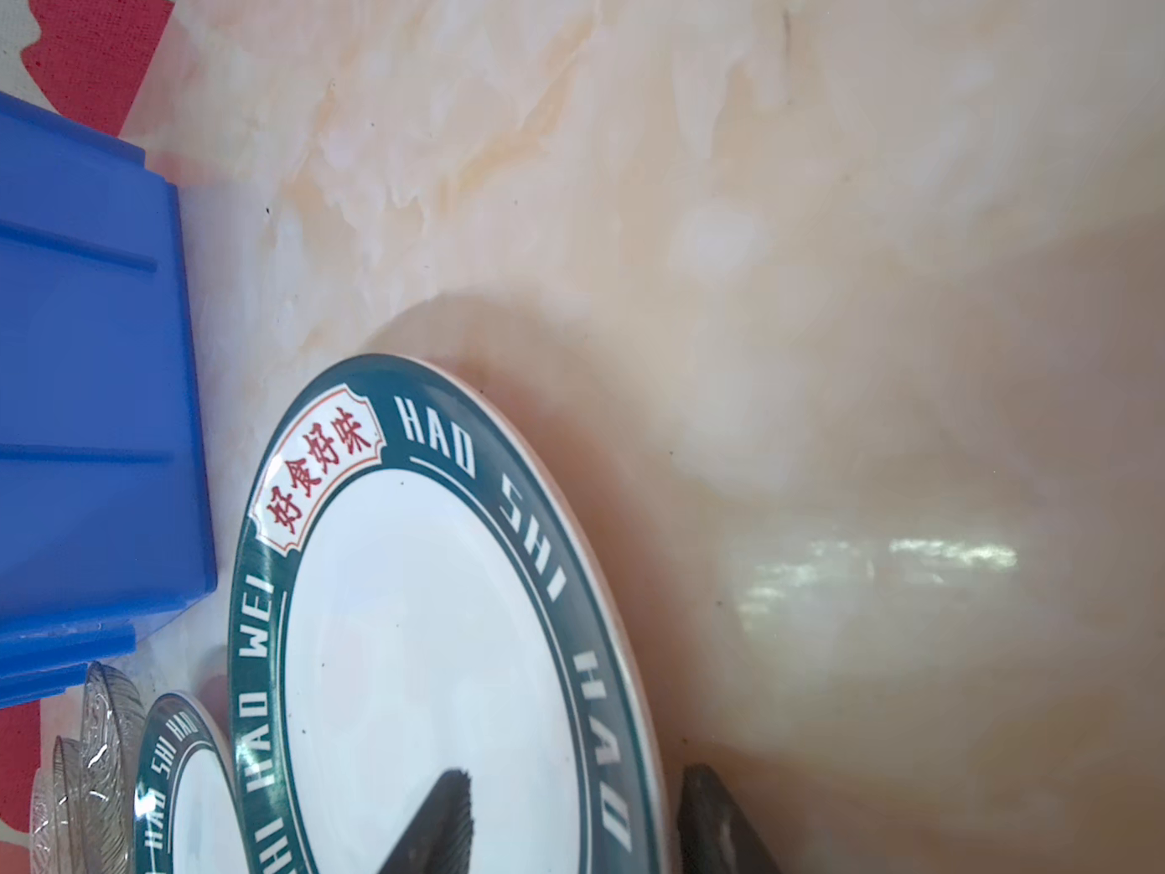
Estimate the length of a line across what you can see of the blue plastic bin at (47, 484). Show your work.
Actual size ≈ 34.7 cm
Opposite edges: (50, 694), (58, 117)
Size in the image = √((58 - 50)² + (694 - 117)²) = 577 px
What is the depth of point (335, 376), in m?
0.15
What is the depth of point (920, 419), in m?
0.08
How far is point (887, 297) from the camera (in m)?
0.08
